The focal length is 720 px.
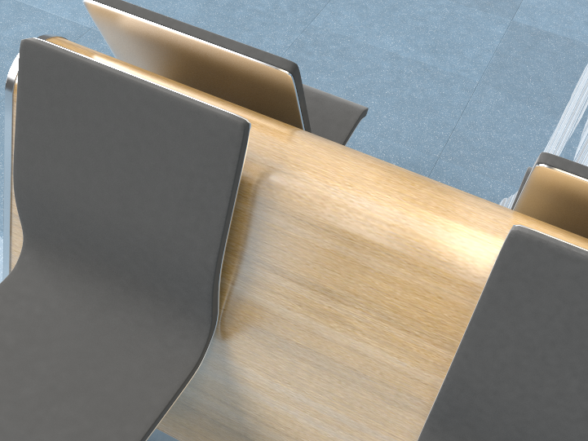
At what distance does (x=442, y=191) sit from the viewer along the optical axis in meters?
1.33

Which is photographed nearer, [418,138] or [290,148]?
[290,148]

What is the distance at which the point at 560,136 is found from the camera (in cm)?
220

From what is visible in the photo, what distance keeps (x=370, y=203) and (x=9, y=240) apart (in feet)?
2.96

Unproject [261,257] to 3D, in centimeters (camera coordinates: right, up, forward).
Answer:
(-6, -7, 143)

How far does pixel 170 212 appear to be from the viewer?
139 cm

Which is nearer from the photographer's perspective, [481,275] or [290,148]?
[481,275]

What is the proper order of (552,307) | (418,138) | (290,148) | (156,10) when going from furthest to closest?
(156,10)
(418,138)
(290,148)
(552,307)

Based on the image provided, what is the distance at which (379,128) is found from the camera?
8.58 ft

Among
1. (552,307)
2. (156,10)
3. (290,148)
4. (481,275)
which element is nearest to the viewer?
(552,307)

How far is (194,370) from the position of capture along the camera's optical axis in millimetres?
1520

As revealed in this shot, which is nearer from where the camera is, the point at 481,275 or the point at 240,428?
the point at 481,275

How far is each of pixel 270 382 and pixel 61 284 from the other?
20.3 inches

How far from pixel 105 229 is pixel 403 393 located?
68 centimetres

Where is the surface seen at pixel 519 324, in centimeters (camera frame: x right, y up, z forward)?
(37, -17, 119)

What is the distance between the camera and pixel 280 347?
1505mm

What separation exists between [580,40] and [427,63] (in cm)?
71

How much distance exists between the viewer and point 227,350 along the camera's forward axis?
1.57 m

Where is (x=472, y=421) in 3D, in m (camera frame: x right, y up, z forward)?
(0.32, -0.37, 1.31)

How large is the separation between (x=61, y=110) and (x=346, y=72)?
160cm

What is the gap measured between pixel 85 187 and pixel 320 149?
0.48m

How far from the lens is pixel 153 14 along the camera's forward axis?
4.77 feet

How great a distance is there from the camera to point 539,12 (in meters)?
3.18
